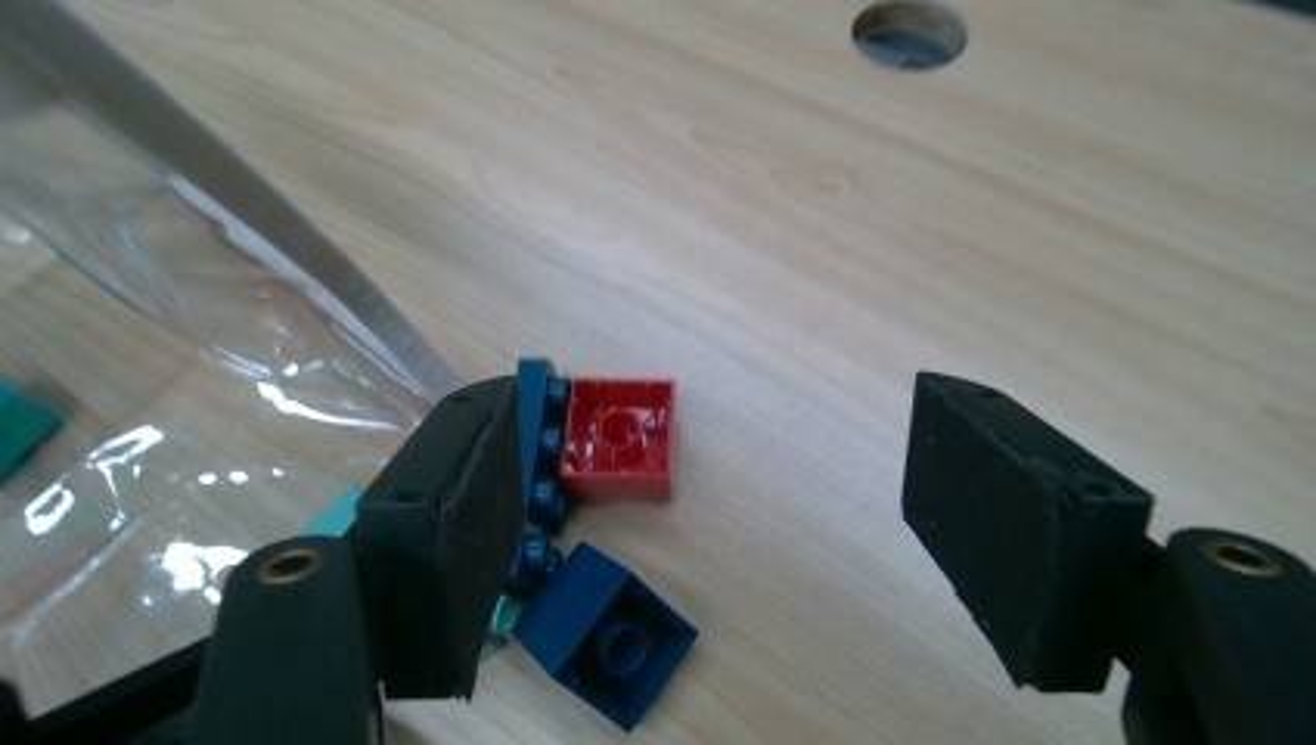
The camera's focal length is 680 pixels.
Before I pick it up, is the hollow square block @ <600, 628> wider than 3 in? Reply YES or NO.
NO
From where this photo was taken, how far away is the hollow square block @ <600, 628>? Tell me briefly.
The depth of the hollow square block @ <600, 628> is 17.3 cm.
